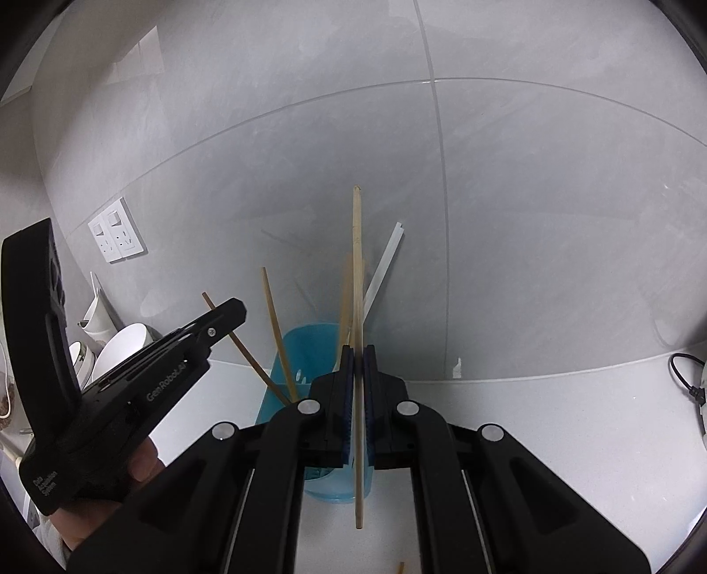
Q1. Depth to the surface at <257, 499>, please. [metres]
A1. 0.043 m

Q2. How far away from the viewer does the spot at <309, 353> sit? [metres]
A2. 0.289 m

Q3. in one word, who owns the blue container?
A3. unknown

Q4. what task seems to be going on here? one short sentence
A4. someone seems to be using grippers to move sticks into or out of a blue container.

Q5. Which is closer: the surface at <381, 186>, the surface at <186, 434>?
A5. The surface at <381, 186>

Q6. Need depth of the surface at <189, 311> from the camera. [metres]
A6. 0.355 m

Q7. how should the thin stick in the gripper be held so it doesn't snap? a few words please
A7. gently, without bending it

